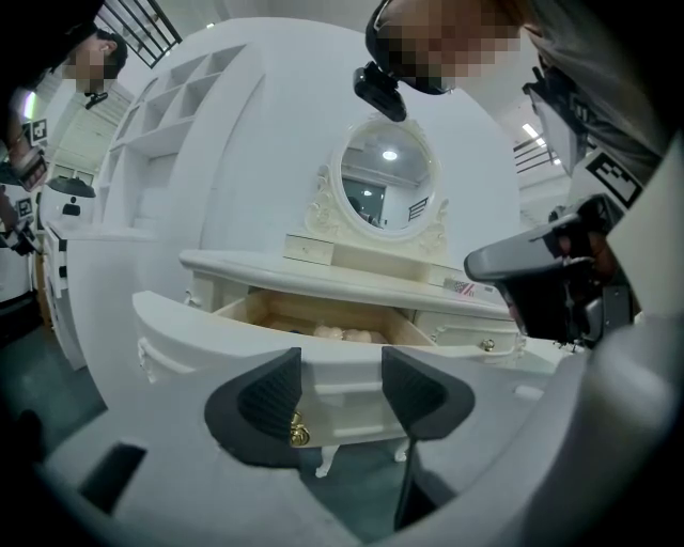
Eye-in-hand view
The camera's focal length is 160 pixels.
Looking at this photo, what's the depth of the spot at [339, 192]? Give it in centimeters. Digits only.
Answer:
63
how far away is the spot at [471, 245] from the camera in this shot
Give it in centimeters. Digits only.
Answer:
71
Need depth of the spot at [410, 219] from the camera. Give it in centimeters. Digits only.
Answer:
70
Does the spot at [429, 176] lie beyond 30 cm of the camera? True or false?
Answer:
True.
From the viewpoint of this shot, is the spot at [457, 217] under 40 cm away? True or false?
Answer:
False.
